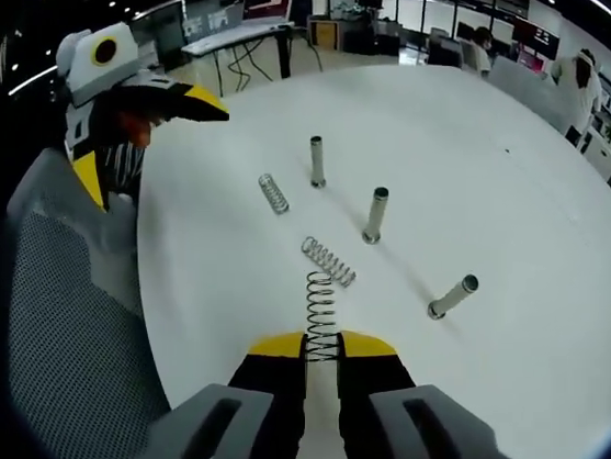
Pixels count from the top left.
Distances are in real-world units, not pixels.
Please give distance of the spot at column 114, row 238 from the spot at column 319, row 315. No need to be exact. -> 26 cm
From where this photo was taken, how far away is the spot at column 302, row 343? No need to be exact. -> 9 cm
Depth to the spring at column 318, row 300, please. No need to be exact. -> 18 cm
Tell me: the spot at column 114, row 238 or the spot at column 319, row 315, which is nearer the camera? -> The spot at column 319, row 315
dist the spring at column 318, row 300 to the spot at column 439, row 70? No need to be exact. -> 93 cm
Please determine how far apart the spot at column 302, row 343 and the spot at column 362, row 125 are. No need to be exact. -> 33 cm
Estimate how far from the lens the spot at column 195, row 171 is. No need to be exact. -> 29 cm
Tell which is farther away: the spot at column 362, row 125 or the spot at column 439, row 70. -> The spot at column 439, row 70
